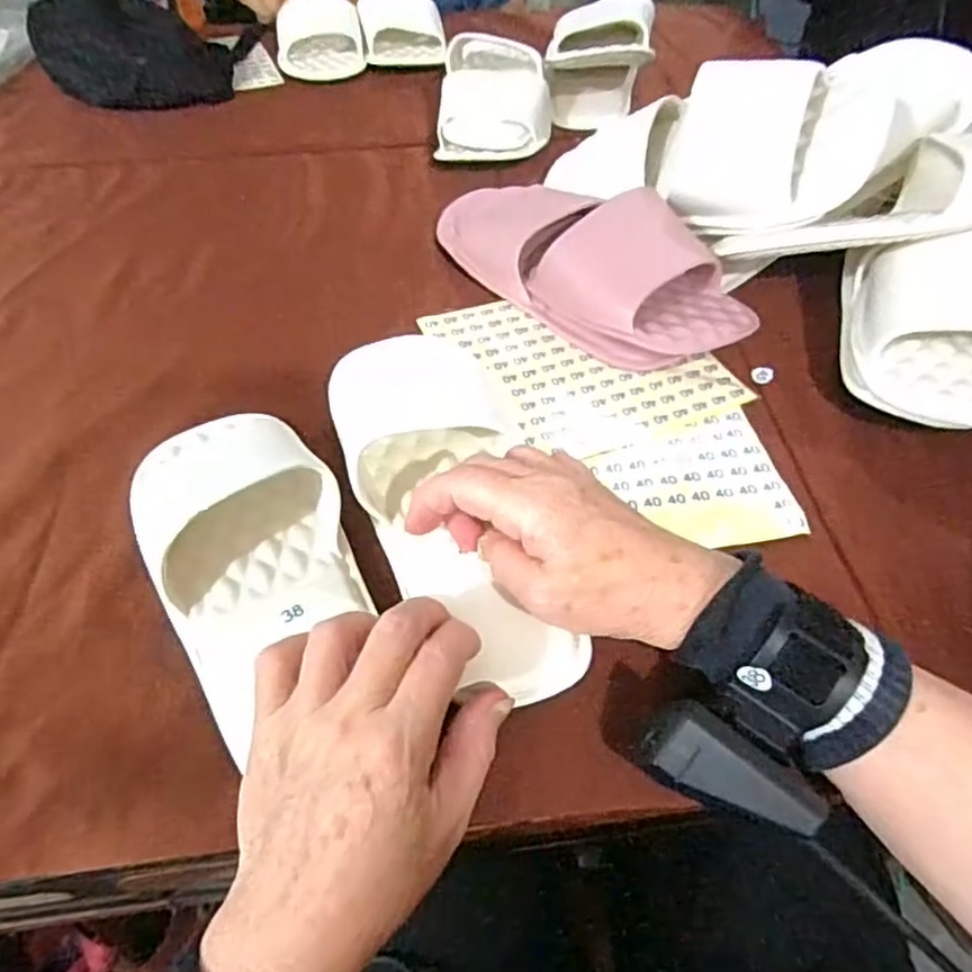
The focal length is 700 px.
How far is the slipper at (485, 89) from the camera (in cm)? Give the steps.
Opposite edges: (485, 33), (485, 163)
Physical size across the view ≈ 12.6 cm
Apparent size = 163 − 33 = 130 px
Depth = focal length × physical size ÷ apparent size = 700 × 12.6 ÷ 130 = 67.8 cm
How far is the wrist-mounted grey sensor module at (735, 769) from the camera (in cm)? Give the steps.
Opposite edges: (652, 720), (817, 833)
Physical size across the view ≈ 7.9 cm
Apparent size = √((817 − 652)² + (833 − 720)²) = 200 px
Depth = focal length × physical size ÷ apparent size = 700 × 7.9 ÷ 200 = 27.6 cm
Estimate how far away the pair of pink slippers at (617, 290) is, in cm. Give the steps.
Opposite edges: (486, 189), (730, 345)
Physical size across the view ≈ 20.4 cm
Apparent size = √((730 − 486)² + (345 − 189)²) = 290 px
Depth = focal length × physical size ÷ apparent size = 700 × 20.4 ÷ 290 = 49.2 cm
